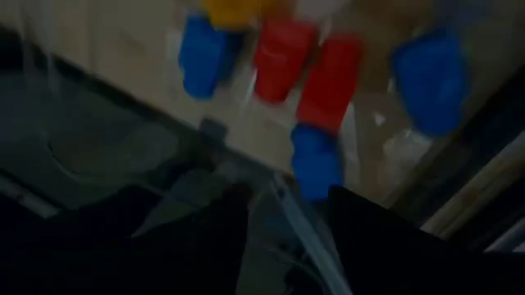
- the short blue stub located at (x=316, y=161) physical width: 0.04 m
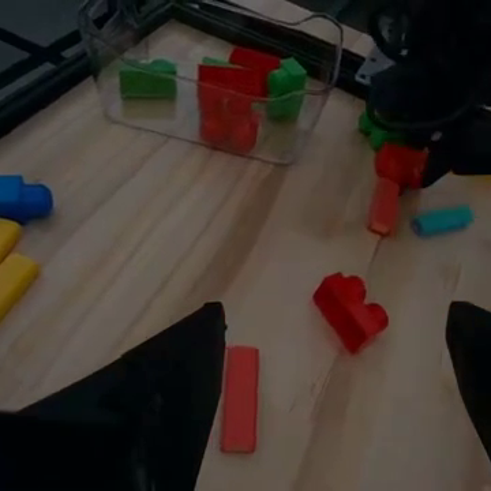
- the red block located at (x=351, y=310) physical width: 0.04 m
